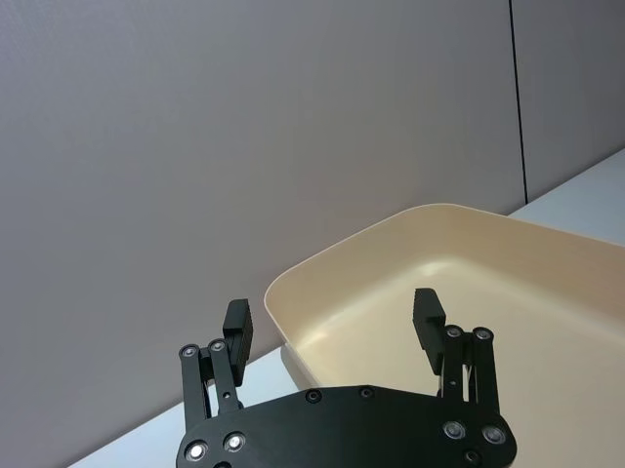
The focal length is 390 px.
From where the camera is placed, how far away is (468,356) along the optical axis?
5.97 inches

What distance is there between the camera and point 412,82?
424mm

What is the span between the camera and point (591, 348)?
309mm

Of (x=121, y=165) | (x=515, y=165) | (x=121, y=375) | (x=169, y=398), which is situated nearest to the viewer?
(x=121, y=165)

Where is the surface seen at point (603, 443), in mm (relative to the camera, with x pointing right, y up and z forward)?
(187, -139, 247)

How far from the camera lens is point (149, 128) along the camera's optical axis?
0.315 meters

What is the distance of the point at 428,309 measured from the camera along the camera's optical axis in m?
0.168

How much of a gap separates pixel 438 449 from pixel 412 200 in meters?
0.380

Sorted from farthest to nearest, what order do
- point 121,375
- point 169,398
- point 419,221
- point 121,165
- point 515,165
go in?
point 515,165
point 419,221
point 169,398
point 121,375
point 121,165

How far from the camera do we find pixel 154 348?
1.177ft

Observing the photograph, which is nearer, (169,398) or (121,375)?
(121,375)

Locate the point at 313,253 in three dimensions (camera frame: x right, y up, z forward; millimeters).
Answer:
(0, -28, 416)

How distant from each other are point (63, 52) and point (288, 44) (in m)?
0.180

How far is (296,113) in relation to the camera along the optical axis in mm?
371

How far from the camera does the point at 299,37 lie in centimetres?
35.5

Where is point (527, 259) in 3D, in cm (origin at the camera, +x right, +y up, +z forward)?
(20.5, -3.0, 36.7)

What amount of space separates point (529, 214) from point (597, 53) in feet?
0.868

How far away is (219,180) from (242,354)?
8.69 inches

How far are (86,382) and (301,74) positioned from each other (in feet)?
1.118

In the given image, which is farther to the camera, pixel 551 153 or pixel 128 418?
pixel 551 153

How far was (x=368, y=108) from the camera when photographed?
0.406 meters

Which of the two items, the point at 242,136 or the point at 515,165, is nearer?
the point at 242,136

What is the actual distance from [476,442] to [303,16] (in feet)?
1.179
